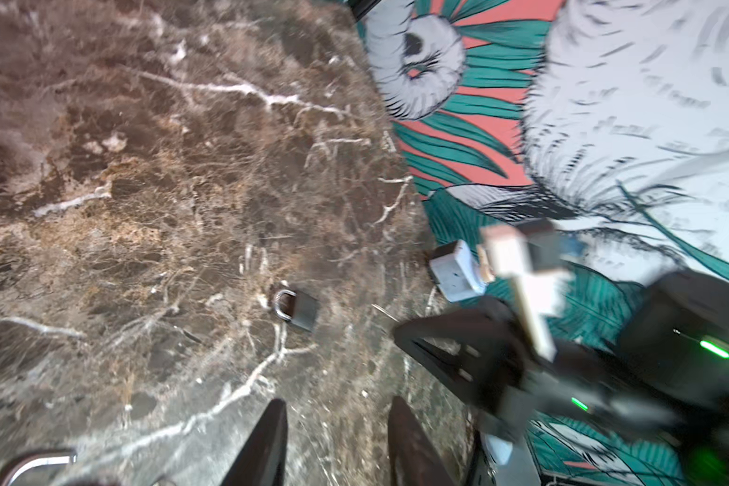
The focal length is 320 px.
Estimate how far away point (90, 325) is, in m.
0.20
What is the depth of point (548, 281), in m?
0.22
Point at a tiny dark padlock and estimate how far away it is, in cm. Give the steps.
Position in the image: (293, 305)
Endpoints: (273, 299), (316, 316)
Apparent size = √((316 - 273)² + (316 - 299)²) = 46 px
Real size ≈ 4.5 cm
Depth = focal length × real size / apparent size = 320 × 4.5 / 46 = 31.3 cm
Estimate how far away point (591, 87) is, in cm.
46.3
